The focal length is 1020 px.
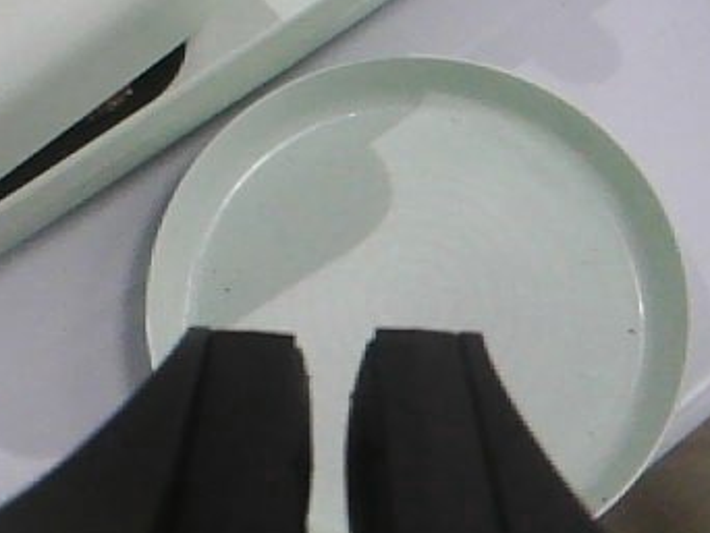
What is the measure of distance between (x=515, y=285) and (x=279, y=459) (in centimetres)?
28.4

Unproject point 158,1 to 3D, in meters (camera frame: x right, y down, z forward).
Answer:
(-0.058, -0.079, 0.296)

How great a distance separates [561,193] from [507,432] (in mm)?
292

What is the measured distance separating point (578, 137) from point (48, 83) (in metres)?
0.192

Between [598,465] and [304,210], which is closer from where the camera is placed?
[598,465]

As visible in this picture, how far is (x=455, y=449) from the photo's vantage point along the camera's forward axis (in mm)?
93

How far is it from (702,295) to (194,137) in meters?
0.198

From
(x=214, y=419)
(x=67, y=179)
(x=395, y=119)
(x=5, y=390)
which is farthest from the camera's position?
(x=395, y=119)

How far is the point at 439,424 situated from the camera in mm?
98

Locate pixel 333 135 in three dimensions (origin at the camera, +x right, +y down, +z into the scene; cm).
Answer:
(-0.8, -5.0, 38.8)

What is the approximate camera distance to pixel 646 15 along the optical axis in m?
0.414

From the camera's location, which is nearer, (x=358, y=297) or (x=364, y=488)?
(x=364, y=488)

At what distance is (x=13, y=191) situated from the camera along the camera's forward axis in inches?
12.74

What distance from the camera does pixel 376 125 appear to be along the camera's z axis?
0.390m

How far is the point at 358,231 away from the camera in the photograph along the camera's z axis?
0.376m

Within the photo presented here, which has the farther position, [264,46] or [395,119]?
[395,119]

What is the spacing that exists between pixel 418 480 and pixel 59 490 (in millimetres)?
29

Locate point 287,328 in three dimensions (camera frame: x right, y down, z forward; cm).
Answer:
(-2.4, 2.2, 36.4)

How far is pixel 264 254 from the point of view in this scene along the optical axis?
0.372m

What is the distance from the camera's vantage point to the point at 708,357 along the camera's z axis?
0.363 meters

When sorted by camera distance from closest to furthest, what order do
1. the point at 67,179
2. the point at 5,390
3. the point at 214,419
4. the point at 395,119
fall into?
the point at 214,419, the point at 67,179, the point at 5,390, the point at 395,119

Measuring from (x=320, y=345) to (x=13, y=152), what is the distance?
0.124m

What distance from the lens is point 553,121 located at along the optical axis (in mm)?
380
